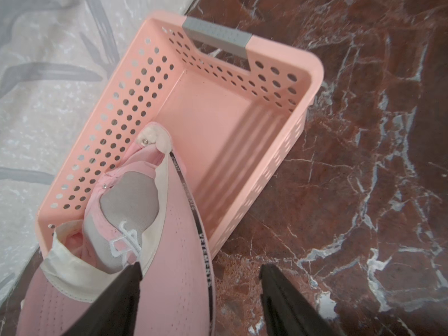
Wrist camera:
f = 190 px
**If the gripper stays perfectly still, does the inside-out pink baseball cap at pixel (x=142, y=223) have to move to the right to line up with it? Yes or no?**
yes

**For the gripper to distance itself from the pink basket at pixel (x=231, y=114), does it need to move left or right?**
left

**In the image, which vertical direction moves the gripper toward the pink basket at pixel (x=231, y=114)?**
up

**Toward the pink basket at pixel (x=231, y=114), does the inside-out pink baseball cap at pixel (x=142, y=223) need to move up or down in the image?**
up

